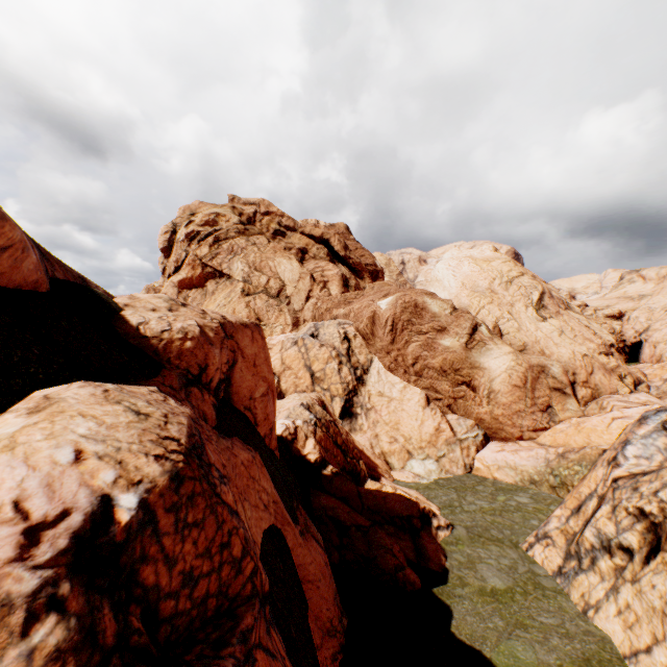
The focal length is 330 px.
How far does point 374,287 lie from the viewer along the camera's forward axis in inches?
1540

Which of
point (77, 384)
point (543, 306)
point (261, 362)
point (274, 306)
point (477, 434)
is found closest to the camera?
point (77, 384)

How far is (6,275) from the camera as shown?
5051 millimetres

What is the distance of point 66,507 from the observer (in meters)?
2.48

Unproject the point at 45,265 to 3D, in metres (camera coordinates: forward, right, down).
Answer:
(6.47, -5.59, -1.32)

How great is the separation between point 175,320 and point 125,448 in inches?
202

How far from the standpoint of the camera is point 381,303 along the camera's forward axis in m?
30.4

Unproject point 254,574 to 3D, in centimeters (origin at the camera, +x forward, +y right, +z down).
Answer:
(369, -87, 267)

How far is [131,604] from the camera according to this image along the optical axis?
8.18 feet

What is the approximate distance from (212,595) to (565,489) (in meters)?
23.1

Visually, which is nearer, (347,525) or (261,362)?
(261,362)

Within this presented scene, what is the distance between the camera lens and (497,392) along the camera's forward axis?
26.0 meters

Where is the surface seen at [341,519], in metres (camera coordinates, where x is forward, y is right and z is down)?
(13.76, 0.32, 7.67)

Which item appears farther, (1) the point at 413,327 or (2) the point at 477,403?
(1) the point at 413,327

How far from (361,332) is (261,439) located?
2158cm

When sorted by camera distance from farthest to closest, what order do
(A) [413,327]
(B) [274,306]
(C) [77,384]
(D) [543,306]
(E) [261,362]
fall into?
(B) [274,306]
(D) [543,306]
(A) [413,327]
(E) [261,362]
(C) [77,384]

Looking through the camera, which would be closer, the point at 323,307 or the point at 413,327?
the point at 413,327

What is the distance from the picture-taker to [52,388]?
3.89m

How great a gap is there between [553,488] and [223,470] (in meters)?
23.1

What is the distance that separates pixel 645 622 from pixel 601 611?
1468 millimetres

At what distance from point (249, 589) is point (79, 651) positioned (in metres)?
1.88

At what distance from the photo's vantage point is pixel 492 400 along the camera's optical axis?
2598 centimetres

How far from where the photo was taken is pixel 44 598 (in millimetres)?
1995
